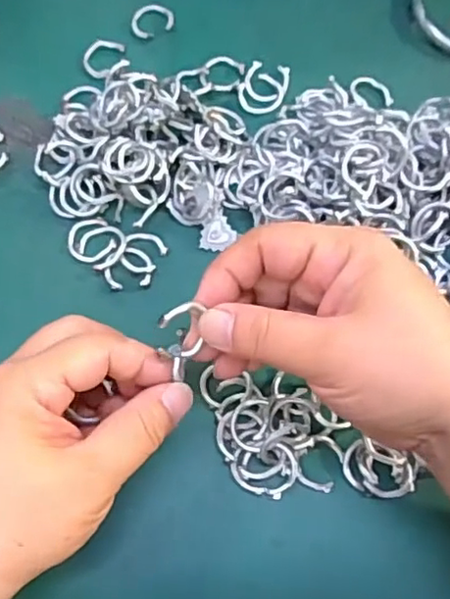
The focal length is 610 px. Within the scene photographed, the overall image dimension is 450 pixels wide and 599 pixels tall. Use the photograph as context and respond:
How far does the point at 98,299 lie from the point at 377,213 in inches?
5.83

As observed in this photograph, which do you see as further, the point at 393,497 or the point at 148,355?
the point at 393,497

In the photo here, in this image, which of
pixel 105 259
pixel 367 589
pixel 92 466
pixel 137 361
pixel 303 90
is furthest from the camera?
pixel 303 90

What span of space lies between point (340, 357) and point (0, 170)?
228mm

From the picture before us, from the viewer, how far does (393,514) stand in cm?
28.5

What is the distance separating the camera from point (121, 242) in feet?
1.071

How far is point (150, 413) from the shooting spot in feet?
0.752

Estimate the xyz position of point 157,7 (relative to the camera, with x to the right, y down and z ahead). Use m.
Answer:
(-0.043, -0.177, 0.390)

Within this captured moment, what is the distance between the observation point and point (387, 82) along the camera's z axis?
38.1cm

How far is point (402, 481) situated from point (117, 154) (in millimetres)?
217

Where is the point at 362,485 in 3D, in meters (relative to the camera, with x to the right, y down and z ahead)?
(0.064, 0.088, 0.288)

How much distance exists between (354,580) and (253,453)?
0.237 feet

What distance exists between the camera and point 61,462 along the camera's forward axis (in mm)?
206

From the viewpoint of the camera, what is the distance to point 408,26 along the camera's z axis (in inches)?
15.71

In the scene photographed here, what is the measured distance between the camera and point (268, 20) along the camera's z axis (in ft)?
1.291

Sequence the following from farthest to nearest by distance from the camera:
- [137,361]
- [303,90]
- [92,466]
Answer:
1. [303,90]
2. [137,361]
3. [92,466]

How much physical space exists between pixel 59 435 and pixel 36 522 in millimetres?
32

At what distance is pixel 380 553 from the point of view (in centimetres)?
27.8

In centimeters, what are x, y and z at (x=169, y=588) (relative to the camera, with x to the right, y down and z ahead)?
(-2.5, 13.3, 26.6)

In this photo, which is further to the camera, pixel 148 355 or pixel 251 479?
pixel 251 479

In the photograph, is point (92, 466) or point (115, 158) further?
point (115, 158)

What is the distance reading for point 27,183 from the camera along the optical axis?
33.8 centimetres
